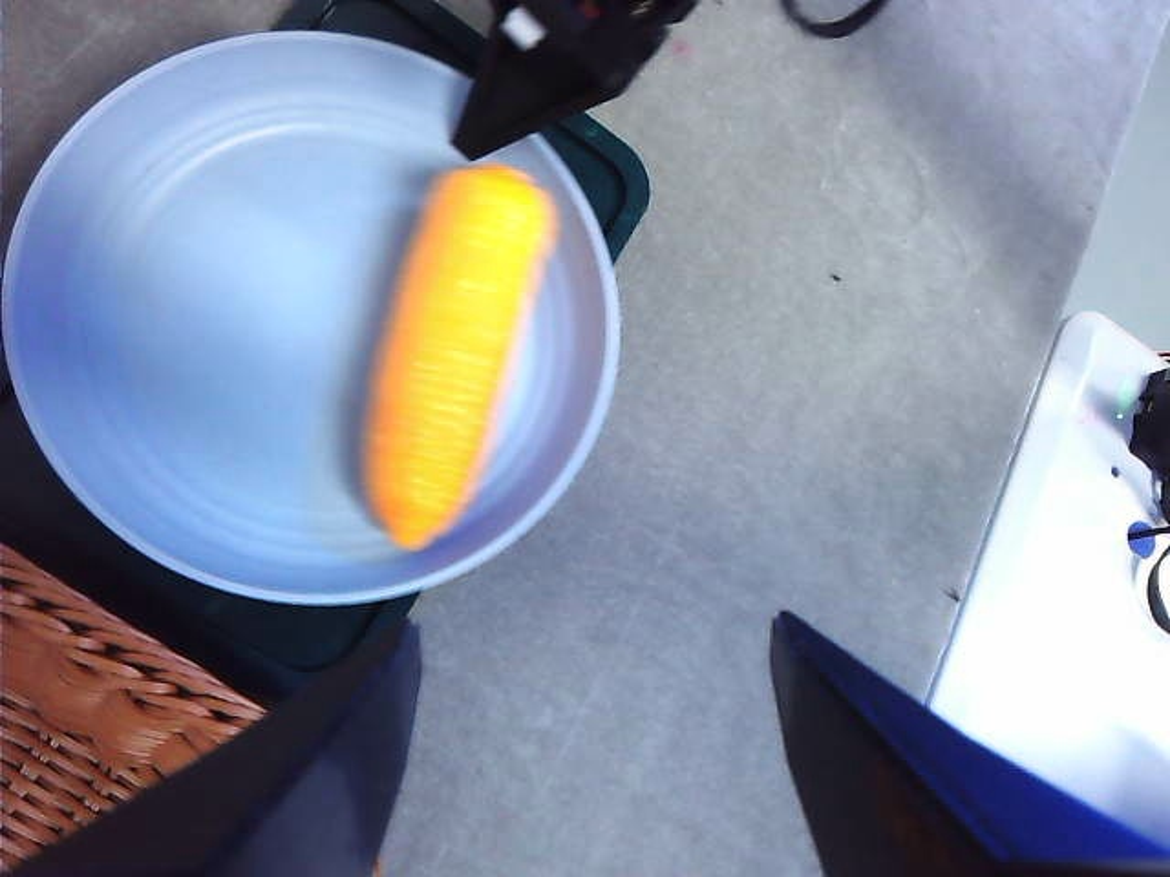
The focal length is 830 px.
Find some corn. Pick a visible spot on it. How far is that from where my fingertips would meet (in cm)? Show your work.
Where the fingertips would meet: pixel (605, 639), depth ≈ 12.3 cm
Corn: pixel (452, 346), depth ≈ 29.2 cm
Ahead = object depth - fingertip depth = 29.2 - 12.3 = 16.9 cm
Right of the fingertips ≈ -5.2 cm
Down from the fingertips ≈ -6.3 cm
Total distance = √(ahead² + right² + down²) = √(16.9² + (-5.2)² + (-6.3)²) = 18.8 cm
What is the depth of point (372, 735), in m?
0.10
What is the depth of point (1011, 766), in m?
0.08
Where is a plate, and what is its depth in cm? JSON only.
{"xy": [167, 309], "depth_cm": 30.6}
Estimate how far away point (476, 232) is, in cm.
29.9
